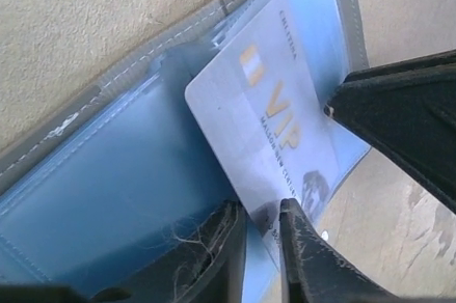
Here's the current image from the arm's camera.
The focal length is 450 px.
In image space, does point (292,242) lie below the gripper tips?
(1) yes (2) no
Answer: 1
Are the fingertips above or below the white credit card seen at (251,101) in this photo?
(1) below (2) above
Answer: 1
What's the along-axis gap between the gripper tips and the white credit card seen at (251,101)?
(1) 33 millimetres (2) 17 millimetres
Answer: 2
